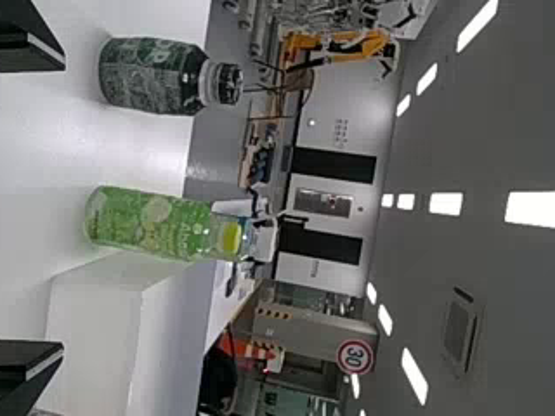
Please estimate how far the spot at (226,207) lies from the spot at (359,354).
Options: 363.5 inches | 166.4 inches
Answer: 166.4 inches
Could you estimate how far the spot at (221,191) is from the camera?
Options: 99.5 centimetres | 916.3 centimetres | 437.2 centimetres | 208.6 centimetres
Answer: 437.2 centimetres
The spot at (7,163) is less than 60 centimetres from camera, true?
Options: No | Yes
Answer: Yes
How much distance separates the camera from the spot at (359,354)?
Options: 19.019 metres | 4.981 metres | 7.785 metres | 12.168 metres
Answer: 4.981 metres
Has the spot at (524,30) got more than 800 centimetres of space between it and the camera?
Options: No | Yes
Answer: No
